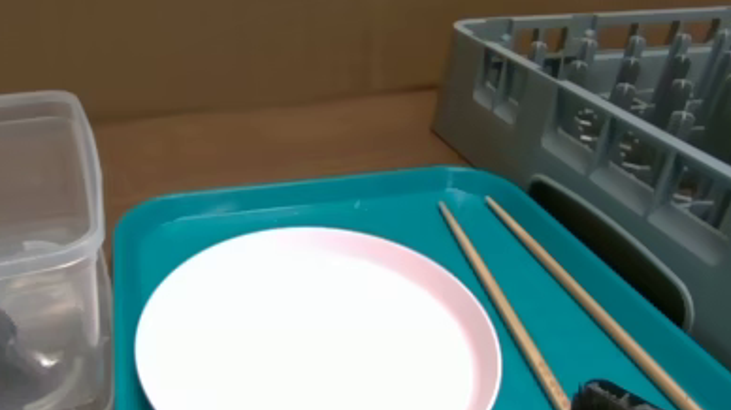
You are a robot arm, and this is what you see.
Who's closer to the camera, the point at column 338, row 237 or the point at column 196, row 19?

That's the point at column 338, row 237.

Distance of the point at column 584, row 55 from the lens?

Looks like 25.0 inches.

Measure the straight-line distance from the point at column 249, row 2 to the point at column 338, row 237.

About 11.4 inches apart.

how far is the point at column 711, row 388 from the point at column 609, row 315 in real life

Straight line: 2.5 inches.

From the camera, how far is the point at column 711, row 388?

Maybe 13.3 inches.

